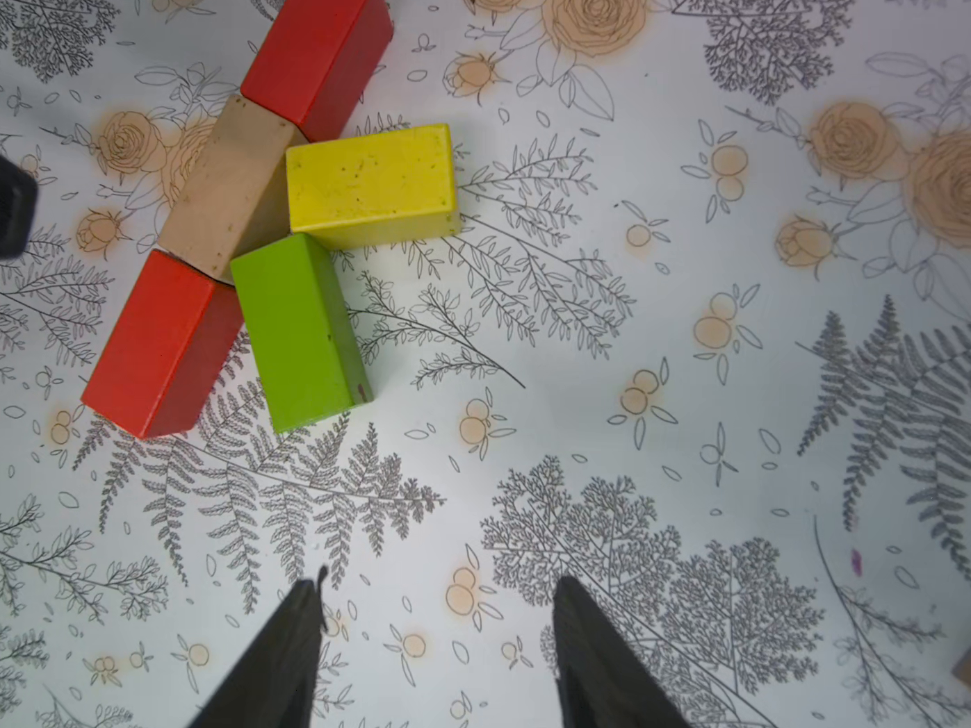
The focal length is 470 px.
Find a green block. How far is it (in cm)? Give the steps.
Pixel: (297, 331)
Edges: (273, 243), (325, 417)
Span in pixels = √((325 - 273)² + (417 - 243)²) = 182 px
Actual span ≈ 6.1 cm
Depth = focal length · actual span / span in pixels = 470 · 6.1 / 182 = 15.8 cm
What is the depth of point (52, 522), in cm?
20.2
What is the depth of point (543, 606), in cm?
17.5
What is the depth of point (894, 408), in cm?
16.5
